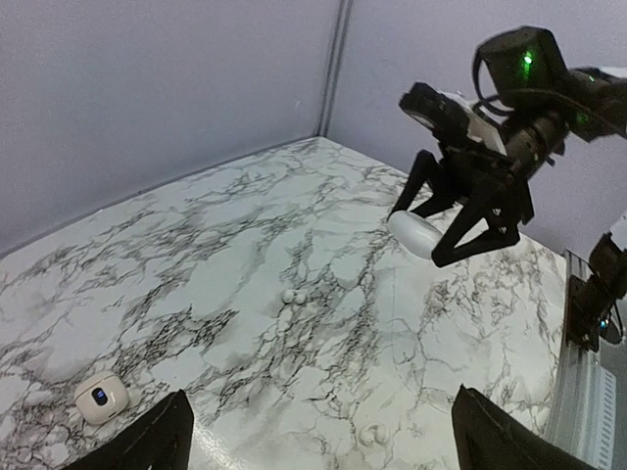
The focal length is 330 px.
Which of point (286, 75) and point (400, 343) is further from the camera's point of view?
point (286, 75)

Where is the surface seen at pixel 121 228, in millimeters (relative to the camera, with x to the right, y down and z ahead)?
(-306, -20, 450)

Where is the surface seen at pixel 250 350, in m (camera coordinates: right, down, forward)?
(-0.073, 0.115, 0.333)

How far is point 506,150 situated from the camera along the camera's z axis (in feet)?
0.81

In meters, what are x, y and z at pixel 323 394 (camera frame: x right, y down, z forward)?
(0.004, 0.152, 0.305)

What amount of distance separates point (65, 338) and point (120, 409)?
0.410 feet

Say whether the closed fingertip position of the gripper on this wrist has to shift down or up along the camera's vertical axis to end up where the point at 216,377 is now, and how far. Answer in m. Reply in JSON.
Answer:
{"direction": "down", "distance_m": 0.082}

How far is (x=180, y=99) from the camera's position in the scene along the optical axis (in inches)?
20.89

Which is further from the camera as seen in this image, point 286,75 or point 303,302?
point 286,75

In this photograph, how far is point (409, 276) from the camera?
1.534ft

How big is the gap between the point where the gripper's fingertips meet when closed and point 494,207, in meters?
0.20

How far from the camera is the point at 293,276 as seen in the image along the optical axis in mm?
432

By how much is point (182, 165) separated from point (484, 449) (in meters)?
0.66

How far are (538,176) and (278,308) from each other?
0.62 meters

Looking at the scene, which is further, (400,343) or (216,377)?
(400,343)

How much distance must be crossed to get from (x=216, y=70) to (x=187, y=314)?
18.20 inches

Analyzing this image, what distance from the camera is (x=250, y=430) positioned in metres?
0.26

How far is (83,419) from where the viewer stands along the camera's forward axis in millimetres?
226

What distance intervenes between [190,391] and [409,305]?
0.29 meters

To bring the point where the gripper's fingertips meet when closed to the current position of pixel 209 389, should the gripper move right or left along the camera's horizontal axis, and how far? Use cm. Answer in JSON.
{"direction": "left", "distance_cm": 10.8}

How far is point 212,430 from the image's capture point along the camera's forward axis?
25.5 centimetres

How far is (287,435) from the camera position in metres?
0.27

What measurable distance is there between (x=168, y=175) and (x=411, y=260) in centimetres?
47.6

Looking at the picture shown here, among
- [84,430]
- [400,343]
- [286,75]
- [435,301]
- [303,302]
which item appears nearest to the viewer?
[84,430]

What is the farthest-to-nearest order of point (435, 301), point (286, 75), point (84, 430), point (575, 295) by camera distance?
point (286, 75)
point (575, 295)
point (435, 301)
point (84, 430)

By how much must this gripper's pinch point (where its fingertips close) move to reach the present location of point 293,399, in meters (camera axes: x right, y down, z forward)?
(-0.026, 0.100, 0.203)

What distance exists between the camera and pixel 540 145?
24.7 cm
